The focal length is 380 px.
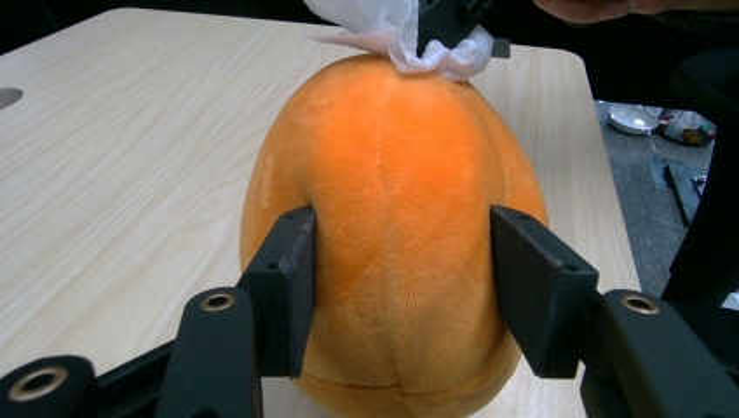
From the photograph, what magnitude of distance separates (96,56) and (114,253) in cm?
30.5

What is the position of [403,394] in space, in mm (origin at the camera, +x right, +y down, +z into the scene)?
(8, 42, 85)

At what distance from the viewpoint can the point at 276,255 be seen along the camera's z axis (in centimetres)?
7.3

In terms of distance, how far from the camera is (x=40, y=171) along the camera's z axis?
0.27 metres

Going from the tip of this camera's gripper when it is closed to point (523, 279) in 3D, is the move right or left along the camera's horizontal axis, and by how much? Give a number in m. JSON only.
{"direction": "right", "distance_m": 0.023}

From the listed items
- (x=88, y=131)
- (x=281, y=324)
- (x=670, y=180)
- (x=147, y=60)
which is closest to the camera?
(x=281, y=324)

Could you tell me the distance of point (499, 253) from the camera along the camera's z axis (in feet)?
0.29

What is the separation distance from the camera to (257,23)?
1.520ft

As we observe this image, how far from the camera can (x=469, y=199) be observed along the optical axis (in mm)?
91

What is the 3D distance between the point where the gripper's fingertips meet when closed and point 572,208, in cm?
17.1

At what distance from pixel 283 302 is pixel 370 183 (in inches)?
1.28

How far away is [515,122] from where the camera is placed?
30.5 cm

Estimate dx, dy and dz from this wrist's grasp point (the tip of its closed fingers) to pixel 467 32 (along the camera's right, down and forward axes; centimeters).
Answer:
(2.4, -6.9, 1.6)

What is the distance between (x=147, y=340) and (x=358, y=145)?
155 millimetres

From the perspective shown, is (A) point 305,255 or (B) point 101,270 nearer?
(A) point 305,255

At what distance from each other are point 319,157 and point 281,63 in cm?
33.2

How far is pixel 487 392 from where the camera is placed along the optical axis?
3.69 inches

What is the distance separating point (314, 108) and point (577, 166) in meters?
0.23

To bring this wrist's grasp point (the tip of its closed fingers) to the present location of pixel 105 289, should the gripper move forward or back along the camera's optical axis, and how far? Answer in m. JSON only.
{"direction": "forward", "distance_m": 0.082}

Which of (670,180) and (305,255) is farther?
(670,180)

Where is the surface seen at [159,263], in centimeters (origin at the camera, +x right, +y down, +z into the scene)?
(-11.6, 3.0, 20.7)

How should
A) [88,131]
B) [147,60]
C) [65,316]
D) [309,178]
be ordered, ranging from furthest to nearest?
[147,60] → [88,131] → [65,316] → [309,178]

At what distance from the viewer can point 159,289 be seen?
0.641ft

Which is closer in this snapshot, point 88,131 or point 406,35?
point 406,35

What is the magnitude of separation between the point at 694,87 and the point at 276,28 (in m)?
0.41

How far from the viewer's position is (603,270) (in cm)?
20.4

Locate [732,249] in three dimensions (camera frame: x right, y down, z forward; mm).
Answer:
(342, 38, 354)
